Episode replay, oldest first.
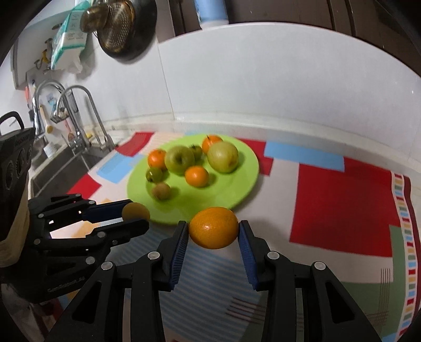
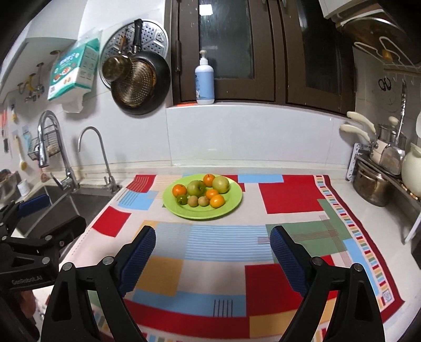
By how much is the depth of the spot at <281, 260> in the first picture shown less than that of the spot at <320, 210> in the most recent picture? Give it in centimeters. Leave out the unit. 30.3
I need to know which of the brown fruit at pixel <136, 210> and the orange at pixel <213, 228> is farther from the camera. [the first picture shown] brown fruit
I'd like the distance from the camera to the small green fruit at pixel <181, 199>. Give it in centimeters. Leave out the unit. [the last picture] 41.6
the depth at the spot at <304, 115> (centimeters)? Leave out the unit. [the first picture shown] 24.5
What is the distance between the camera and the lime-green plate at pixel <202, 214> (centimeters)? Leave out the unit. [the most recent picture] 37.0
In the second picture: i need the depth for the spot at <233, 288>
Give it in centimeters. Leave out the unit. 22.0
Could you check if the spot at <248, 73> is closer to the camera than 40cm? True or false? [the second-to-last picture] True.
